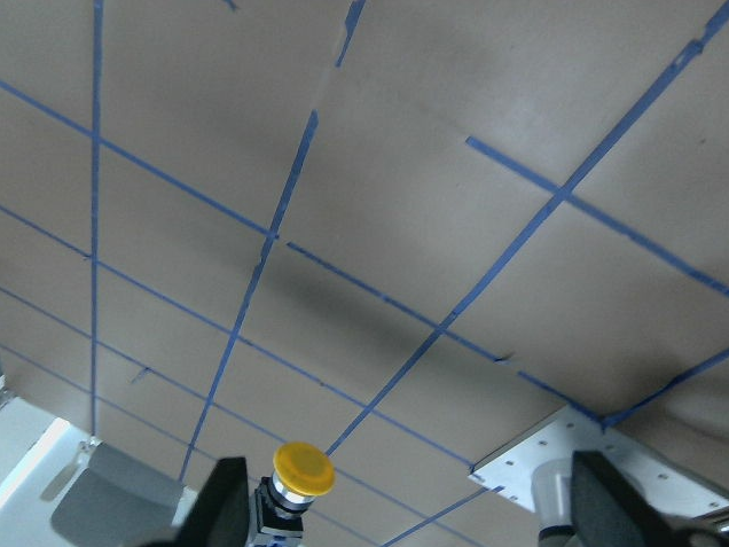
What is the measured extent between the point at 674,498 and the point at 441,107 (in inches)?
24.26

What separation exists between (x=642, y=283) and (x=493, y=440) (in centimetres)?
36.1

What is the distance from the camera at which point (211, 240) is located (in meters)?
0.70

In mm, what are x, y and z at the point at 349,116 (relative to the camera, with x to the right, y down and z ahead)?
(-15, -151, 513)

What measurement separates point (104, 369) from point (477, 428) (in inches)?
28.73

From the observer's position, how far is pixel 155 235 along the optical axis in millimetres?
726

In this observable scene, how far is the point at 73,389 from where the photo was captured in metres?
1.16

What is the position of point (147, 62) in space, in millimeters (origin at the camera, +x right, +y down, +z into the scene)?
(-223, -217, 548)

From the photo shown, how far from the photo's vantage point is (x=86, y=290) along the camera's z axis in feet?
2.88

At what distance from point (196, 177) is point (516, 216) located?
368mm

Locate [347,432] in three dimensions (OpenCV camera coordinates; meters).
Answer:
(-0.028, 0.271, 0.907)

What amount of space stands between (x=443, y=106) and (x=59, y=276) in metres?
0.72

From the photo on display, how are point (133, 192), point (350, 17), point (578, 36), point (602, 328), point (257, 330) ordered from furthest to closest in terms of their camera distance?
point (257, 330) → point (133, 192) → point (602, 328) → point (350, 17) → point (578, 36)

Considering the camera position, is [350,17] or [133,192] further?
[133,192]

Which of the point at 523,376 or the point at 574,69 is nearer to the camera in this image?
the point at 574,69

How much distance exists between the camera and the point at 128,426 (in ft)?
3.93

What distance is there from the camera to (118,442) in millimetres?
1287

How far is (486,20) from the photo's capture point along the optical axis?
41.9 centimetres

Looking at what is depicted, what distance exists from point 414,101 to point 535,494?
0.58 m

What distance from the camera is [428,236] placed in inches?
22.72

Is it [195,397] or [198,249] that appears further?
[195,397]

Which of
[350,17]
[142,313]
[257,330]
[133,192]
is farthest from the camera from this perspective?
[142,313]

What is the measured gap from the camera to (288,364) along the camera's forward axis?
2.715ft
